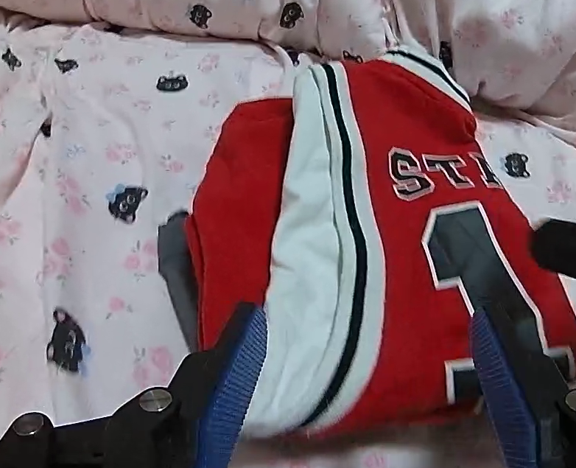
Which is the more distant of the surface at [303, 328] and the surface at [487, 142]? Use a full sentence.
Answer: Of the surface at [303, 328] and the surface at [487, 142], the more remote from the camera is the surface at [487, 142].
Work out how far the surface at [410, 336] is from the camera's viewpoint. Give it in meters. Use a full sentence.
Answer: The z-distance from the camera to the surface at [410, 336] is 0.183 m.
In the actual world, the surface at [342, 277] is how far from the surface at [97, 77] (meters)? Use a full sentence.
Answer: The straight-line distance between the surface at [342, 277] and the surface at [97, 77] is 0.344 m.
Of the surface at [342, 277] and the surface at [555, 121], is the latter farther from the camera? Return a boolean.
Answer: true
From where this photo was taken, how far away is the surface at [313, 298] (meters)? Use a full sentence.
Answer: The surface at [313, 298] is at a depth of 0.193 m.
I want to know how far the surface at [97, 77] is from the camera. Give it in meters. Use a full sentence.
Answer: The surface at [97, 77] is at a depth of 0.407 m.
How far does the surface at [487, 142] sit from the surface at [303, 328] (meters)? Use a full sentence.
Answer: The surface at [487, 142] lies at a distance from the surface at [303, 328] of about 0.322 m.
